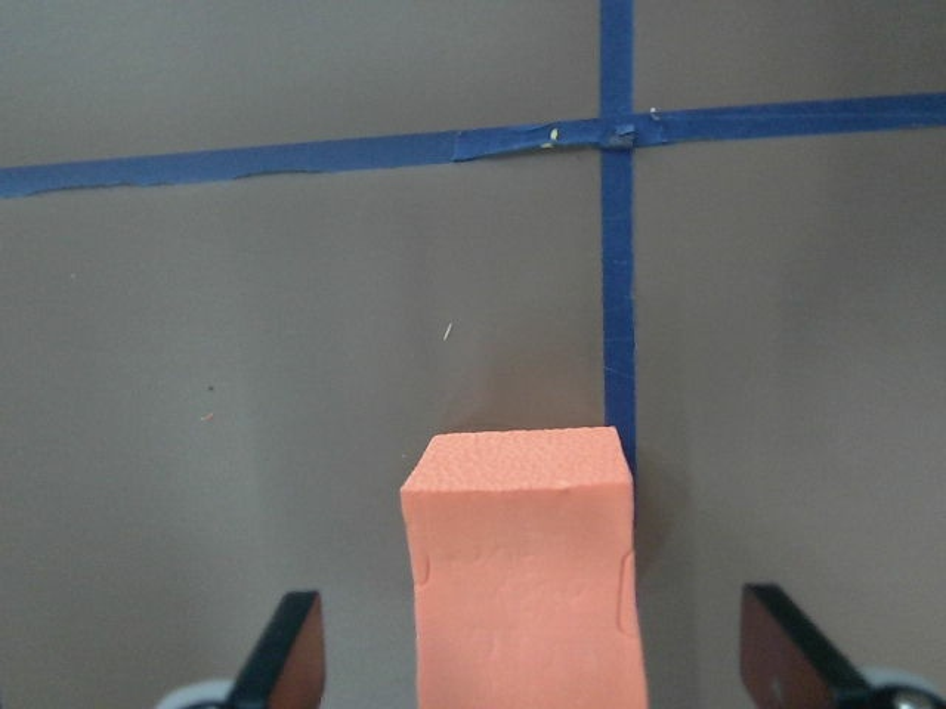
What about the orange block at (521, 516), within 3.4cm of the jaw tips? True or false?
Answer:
True
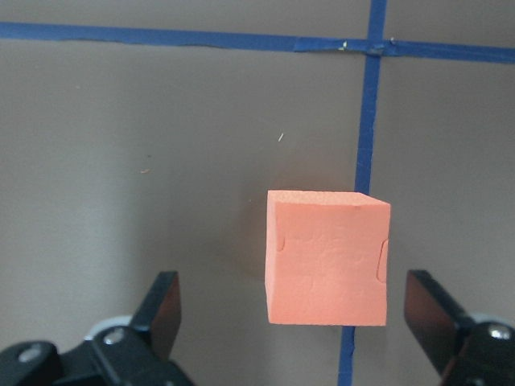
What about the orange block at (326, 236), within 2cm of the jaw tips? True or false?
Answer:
False
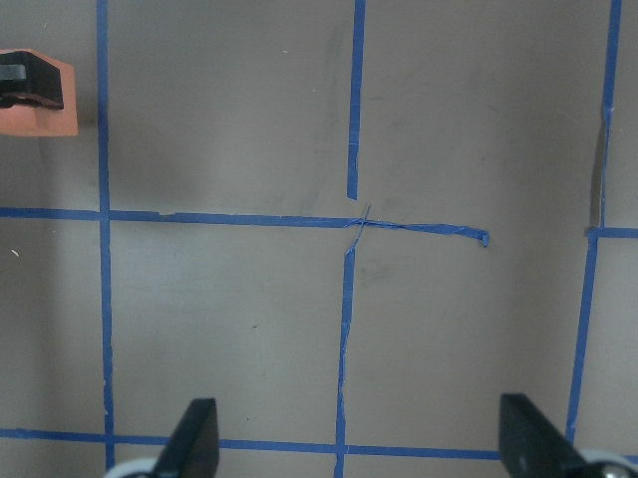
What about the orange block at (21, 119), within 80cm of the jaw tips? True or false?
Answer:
True
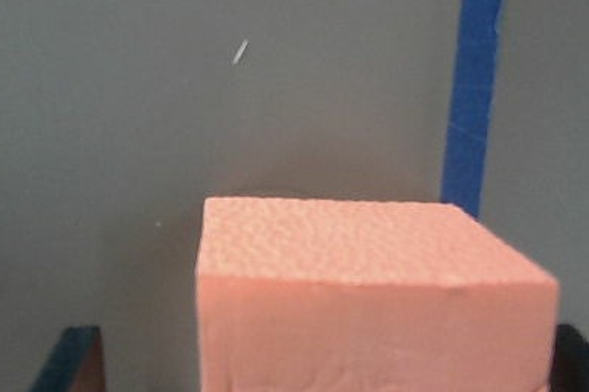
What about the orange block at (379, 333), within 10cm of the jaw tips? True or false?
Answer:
True
